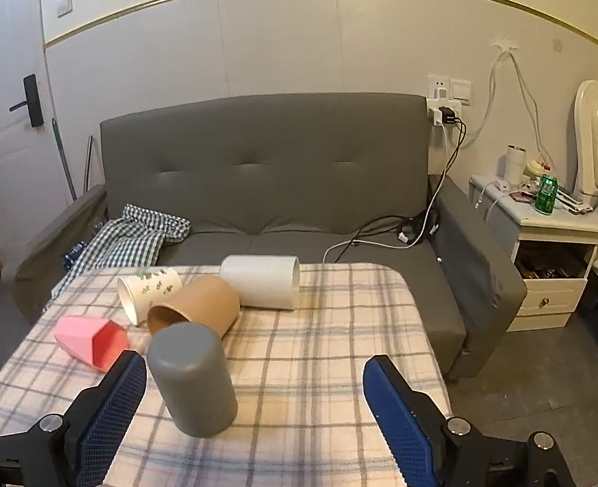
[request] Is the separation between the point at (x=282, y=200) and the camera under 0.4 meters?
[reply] No.
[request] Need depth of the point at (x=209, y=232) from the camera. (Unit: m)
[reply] Approx. 1.109 meters.
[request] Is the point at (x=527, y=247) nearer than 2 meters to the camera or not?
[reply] Yes.
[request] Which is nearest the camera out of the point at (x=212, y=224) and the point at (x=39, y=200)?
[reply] The point at (x=212, y=224).
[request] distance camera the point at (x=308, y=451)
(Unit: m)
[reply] Approx. 0.263 meters.
